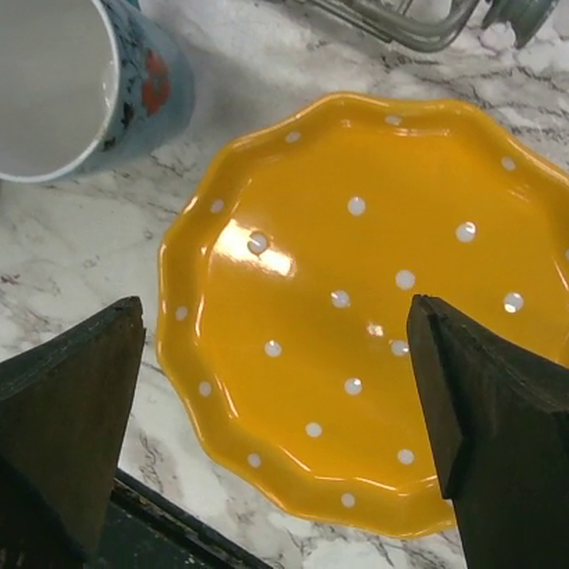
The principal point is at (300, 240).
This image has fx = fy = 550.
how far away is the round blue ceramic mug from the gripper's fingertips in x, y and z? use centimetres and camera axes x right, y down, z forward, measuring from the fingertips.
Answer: (-10.5, -9.0, 9.7)
